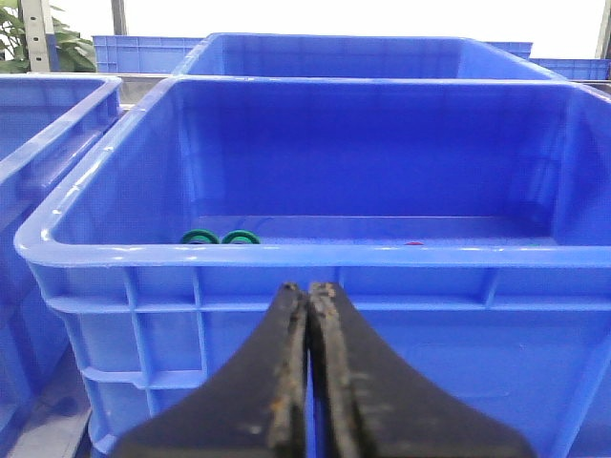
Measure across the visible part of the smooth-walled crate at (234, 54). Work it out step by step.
True span ~ 43.6 cm
Opposite edges: (189, 53), (524, 60)
Span in the image = sqrt((524 - 189)**2 + (60 - 53)**2) = 335 px
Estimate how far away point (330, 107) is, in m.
0.483
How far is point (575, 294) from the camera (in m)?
0.217
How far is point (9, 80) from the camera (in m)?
0.459
